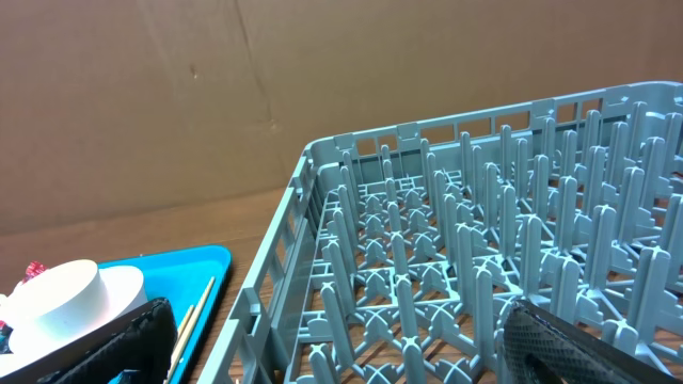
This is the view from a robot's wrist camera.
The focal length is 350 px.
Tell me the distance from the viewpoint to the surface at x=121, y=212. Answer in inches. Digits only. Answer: 27.2
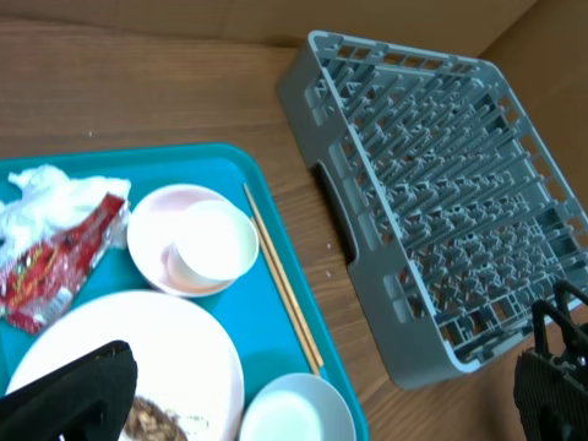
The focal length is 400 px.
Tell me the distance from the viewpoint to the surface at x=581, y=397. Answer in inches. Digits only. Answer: 2.7
